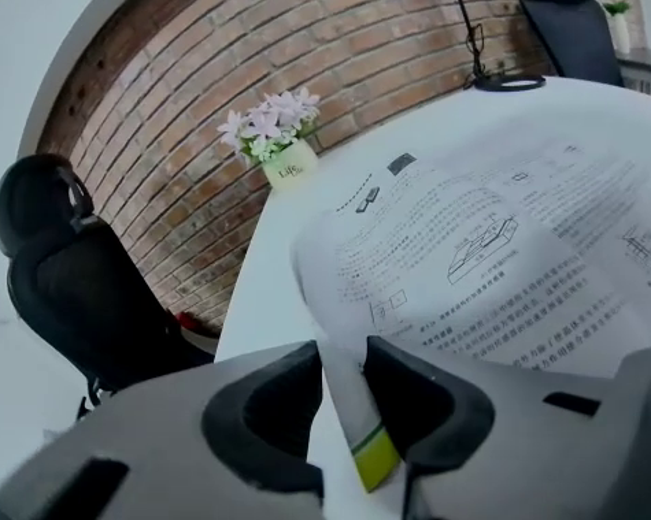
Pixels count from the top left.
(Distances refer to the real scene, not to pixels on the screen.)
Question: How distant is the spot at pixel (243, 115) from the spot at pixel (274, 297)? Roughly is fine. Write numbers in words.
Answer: forty-nine centimetres

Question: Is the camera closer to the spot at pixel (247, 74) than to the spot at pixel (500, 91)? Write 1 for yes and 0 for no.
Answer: 0

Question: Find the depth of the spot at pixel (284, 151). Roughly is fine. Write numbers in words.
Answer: thirty-nine centimetres

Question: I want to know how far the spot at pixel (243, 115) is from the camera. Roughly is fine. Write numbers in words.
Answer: forty-four centimetres

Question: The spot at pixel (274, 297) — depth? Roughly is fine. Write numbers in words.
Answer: twenty-one centimetres

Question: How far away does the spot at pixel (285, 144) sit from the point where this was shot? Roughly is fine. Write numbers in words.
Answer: thirty-seven centimetres

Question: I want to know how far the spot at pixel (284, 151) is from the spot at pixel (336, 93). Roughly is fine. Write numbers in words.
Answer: twenty-two centimetres

